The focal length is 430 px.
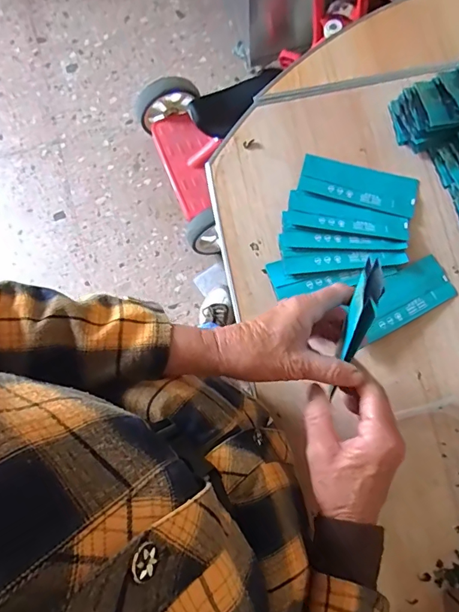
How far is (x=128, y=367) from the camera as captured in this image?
31.7cm

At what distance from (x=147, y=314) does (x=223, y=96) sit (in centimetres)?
88.3

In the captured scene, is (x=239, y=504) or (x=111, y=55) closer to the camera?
(x=239, y=504)

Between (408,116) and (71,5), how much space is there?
1486 mm

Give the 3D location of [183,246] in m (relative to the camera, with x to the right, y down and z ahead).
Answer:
(-0.135, -0.175, 1.310)

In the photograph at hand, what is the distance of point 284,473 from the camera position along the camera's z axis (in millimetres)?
351

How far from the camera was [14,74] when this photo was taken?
1.440 meters

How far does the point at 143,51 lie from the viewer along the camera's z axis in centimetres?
146.7

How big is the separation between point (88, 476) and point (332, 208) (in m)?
0.397

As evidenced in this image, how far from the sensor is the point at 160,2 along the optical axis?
4.964 feet

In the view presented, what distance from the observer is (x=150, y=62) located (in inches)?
56.92

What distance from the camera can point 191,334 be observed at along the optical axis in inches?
13.05

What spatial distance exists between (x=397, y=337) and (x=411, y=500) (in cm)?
16.8

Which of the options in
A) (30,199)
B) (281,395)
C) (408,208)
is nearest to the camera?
(281,395)

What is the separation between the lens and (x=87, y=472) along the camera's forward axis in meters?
0.177

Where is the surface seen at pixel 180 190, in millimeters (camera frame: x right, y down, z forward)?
(-132, -314, 1215)

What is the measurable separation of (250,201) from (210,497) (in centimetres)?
38.0

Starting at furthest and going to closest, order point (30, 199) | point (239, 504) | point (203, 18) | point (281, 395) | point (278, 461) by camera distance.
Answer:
point (203, 18)
point (30, 199)
point (281, 395)
point (278, 461)
point (239, 504)

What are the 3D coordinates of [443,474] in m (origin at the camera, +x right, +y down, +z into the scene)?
(0.219, 0.172, 0.421)

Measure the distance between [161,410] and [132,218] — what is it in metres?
1.111

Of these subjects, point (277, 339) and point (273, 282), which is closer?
point (277, 339)

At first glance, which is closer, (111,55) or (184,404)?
(184,404)

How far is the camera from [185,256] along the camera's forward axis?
1.296m
